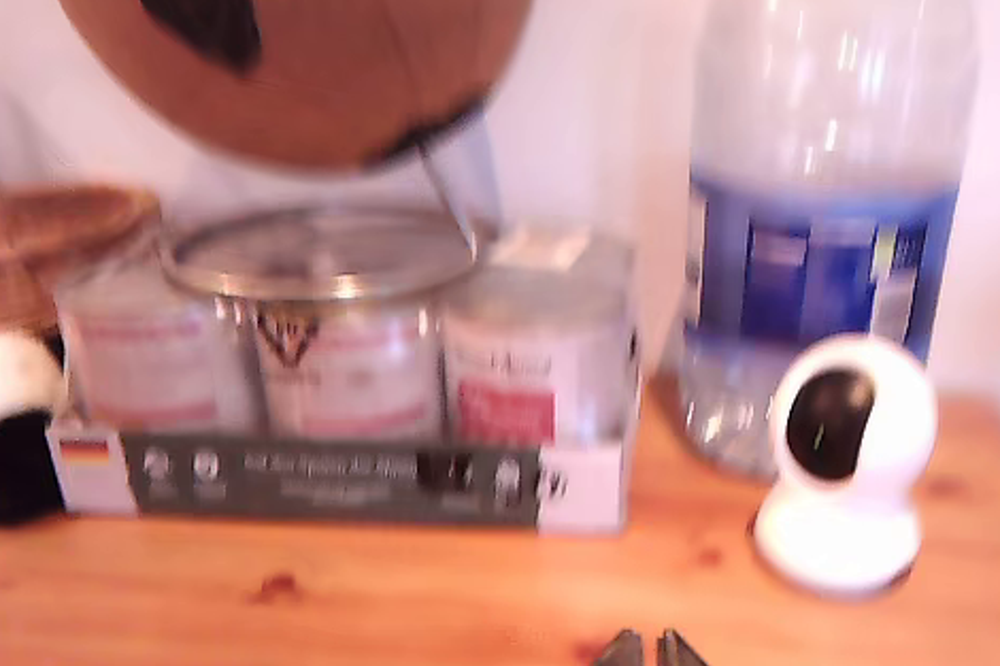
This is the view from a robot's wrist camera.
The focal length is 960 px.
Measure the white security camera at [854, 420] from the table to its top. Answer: 11.5 cm.
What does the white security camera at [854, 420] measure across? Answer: 7.0 cm.
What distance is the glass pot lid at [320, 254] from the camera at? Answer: 56.1 cm.
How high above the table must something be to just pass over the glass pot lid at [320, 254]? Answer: 12.8 cm.
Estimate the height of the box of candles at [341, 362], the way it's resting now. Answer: 12.8 cm.
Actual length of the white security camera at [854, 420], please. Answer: 12.8 cm.
